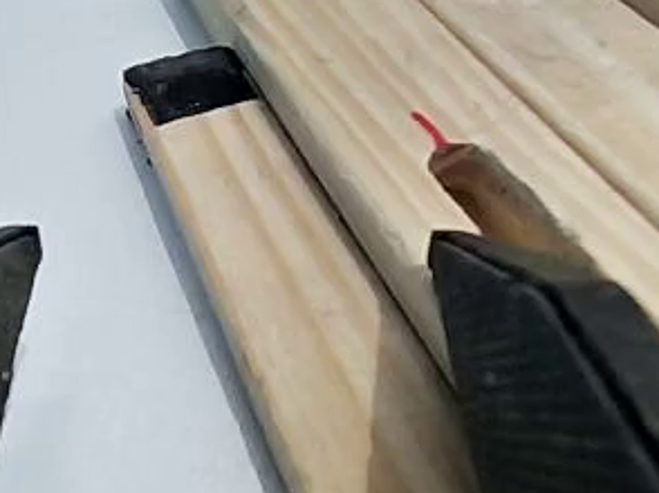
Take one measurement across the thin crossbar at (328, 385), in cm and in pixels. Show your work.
Actual span ~ 2.7 cm
Opposite edges: (257, 415), (420, 347)
Apparent span = sqrt((420 - 257)**2 + (415 - 347)**2) = 177 px
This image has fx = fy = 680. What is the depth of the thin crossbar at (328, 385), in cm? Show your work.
Distance = focal length * actual span / apparent span = 680 * 2.7 / 177 = 10.4 cm
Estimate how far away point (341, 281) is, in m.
0.111
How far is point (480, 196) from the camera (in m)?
0.118
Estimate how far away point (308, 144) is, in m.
0.126
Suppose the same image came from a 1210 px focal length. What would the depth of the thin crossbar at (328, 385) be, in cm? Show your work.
Distance = focal length * actual span / apparent span = 1210 * 2.7 / 177 = 18.5 cm
